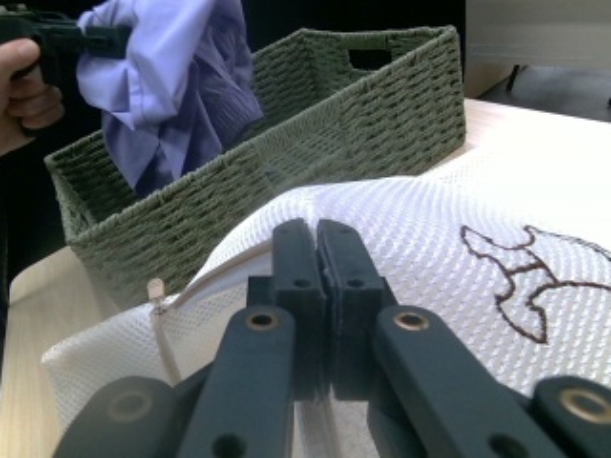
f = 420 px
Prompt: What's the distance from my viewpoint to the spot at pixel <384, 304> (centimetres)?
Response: 8.1

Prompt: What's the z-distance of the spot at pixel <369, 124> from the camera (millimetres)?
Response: 378

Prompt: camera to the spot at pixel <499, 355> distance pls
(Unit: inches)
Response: 5.9

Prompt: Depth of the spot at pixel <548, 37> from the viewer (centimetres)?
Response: 125.9

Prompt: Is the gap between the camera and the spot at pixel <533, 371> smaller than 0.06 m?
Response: no

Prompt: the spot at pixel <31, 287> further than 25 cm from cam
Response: yes

